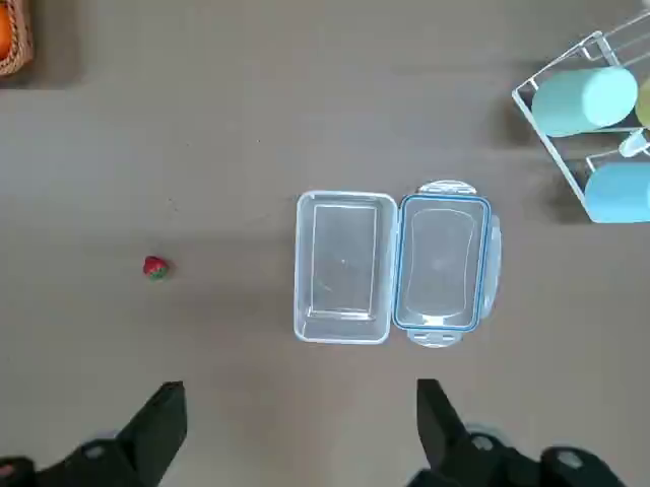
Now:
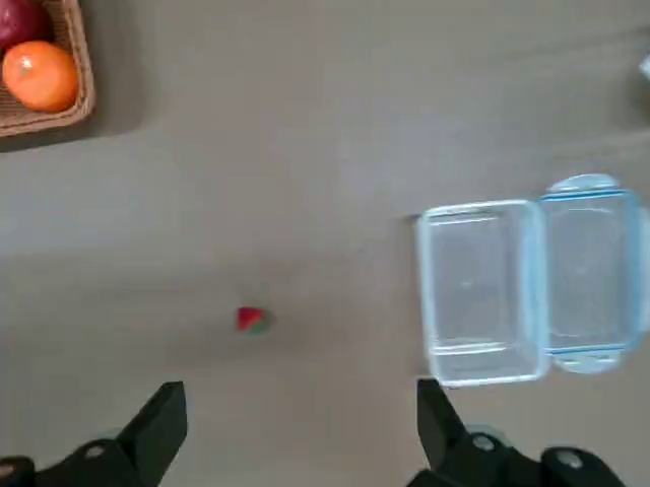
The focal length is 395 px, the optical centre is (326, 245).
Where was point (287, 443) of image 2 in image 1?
[176, 376]
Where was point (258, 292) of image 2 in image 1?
[163, 245]
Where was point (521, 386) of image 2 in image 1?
[377, 352]
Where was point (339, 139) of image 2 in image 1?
[244, 121]
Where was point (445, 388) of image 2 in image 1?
[312, 345]
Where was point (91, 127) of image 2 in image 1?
[25, 79]
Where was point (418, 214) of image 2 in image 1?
[301, 194]
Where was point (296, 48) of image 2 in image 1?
[214, 34]
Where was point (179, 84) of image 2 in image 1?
[109, 53]
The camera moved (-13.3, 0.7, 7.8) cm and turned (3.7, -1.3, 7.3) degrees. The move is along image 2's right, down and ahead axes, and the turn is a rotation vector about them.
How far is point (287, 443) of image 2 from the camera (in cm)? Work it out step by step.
Same point in image 1: (176, 376)
Lens distortion: small
Corrected for the turn = (176, 376) rotated by (-3.7, 1.3, -7.3) degrees = (202, 422)
Disparity in x = 202 - 287 = -85 px
Pixels from centre = 202 - 326 = -124 px
Depth = (focal length * move right - pixels from centre * move ahead) / disparity = (395 * (-13.3) - (-124) * 7.8) / (-85) = (-5253.5 - (-967.2)) / (-85) = -4286.3 / (-85) = 50.4 cm
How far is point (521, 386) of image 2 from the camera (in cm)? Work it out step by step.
Same point in image 1: (377, 352)
Lens distortion: small
Corrected for the turn = (377, 352) rotated by (-3.7, 1.3, -7.3) degrees = (402, 372)
Disparity in x = 402 - 521 = -119 px
Pixels from centre = 402 - 326 = 76 px
Depth = (focal length * move right - pixels from centre * move ahead) / disparity = (395 * (-13.3) - 76 * 7.8) / (-119) = (-5253.5 - 592.8) / (-119) = -5846.3 / (-119) = 49.1 cm
